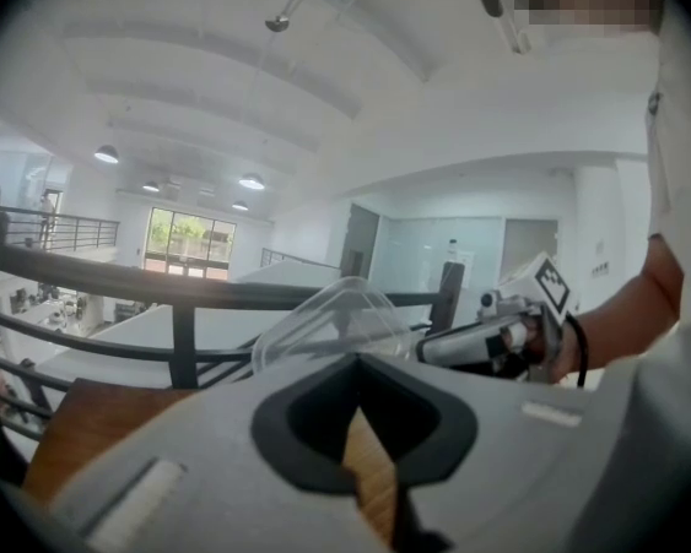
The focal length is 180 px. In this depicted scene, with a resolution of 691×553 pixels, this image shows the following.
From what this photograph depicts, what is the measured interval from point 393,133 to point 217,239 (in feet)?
20.100

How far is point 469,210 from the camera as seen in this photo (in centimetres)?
335.4

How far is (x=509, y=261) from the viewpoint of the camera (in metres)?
2.902

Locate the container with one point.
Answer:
(328, 321)

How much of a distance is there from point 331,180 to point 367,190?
898 millimetres

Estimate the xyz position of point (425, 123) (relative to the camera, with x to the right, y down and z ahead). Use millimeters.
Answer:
(1020, -1975, 1839)

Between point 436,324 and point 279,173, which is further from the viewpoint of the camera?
point 279,173

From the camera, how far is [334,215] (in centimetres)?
395.3

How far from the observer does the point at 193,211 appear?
489.6 centimetres

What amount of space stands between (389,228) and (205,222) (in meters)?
5.970

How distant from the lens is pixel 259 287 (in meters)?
0.638

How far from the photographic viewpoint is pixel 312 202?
4127 mm

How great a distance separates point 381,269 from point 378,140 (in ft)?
10.835

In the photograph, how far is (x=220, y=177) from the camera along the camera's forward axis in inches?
189.96

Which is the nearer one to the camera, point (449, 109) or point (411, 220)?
point (449, 109)

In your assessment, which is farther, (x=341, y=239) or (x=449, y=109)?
(x=341, y=239)

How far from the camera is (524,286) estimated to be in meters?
0.165

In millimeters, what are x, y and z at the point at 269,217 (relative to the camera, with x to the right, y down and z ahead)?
(-2699, -2061, 6131)
